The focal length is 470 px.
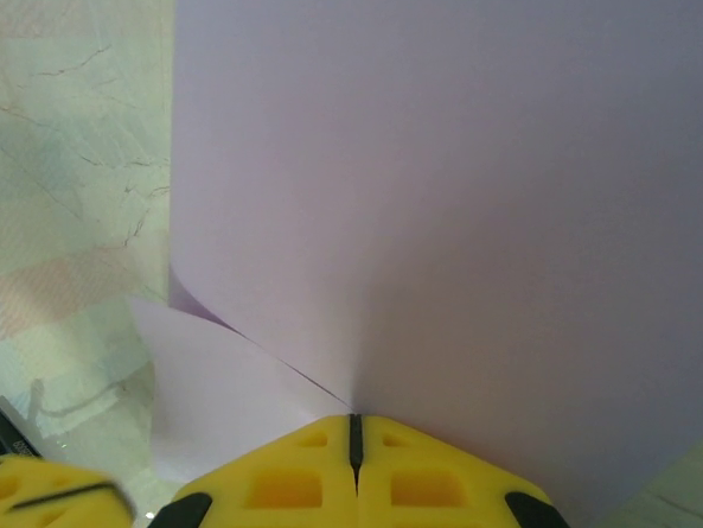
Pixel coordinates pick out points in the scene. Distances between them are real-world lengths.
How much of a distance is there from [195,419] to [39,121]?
4.02 inches

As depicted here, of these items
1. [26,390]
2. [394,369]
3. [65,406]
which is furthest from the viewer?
[26,390]

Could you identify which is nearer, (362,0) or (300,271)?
(362,0)

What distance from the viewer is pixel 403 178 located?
0.068m

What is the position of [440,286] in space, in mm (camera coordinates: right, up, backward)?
(13, -3, -71)

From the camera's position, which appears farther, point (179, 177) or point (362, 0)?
point (179, 177)

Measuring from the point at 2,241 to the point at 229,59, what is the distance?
0.185 m

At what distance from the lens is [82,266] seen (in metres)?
0.158

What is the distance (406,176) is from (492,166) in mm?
13

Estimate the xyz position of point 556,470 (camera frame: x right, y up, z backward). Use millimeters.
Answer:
(31, -31, -69)

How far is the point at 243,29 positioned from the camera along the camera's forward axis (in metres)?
0.078

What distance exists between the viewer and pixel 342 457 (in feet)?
0.236

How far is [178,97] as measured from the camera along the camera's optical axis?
9.4 cm

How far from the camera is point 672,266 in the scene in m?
0.051

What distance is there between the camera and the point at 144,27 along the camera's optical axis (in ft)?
0.307

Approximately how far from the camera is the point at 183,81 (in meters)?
0.092

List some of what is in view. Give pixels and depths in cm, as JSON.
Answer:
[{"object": "sheet", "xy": [474, 193], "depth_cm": 6.2}]
